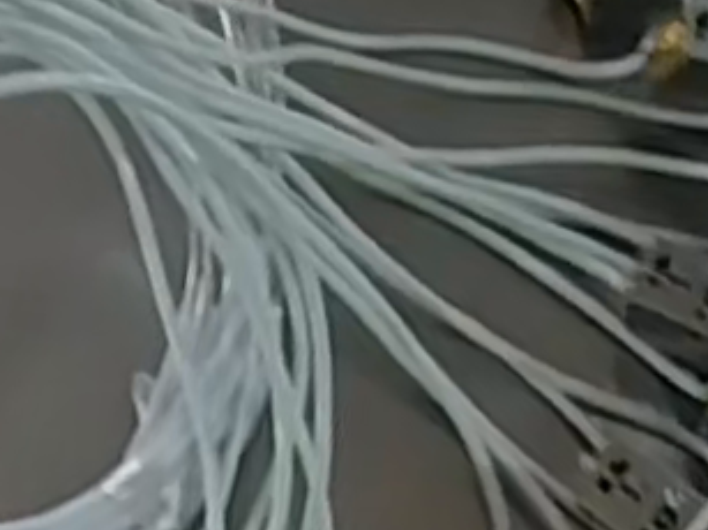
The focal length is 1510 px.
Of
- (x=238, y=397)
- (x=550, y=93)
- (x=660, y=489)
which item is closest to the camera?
(x=660, y=489)

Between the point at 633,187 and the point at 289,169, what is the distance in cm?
15.5

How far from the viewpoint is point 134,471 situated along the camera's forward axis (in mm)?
450

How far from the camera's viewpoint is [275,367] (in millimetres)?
465

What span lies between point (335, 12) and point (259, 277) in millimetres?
209

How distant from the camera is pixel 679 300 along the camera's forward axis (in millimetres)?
448

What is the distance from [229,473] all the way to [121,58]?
5.01 inches

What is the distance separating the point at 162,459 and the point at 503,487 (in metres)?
0.102

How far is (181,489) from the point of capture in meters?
0.448

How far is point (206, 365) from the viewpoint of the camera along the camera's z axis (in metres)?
0.469

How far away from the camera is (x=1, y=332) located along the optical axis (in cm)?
58.1

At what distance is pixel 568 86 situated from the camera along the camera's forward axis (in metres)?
0.548

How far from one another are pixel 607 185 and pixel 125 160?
20.0 cm

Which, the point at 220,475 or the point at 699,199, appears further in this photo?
the point at 699,199

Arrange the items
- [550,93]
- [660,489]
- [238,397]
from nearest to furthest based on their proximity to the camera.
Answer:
[660,489] < [238,397] < [550,93]

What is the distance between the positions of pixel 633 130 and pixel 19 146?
23.0 centimetres

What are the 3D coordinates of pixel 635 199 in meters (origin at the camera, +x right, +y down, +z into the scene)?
(0.107, -0.025, 0.579)

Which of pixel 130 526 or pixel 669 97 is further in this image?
pixel 669 97

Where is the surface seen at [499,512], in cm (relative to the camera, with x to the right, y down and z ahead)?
(4.3, 7.3, 45.4)

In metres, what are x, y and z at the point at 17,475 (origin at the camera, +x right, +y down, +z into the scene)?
(-0.134, 0.084, 0.598)

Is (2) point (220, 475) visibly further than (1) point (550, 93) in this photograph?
No

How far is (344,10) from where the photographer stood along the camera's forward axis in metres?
0.651

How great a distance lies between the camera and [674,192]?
22.34 inches
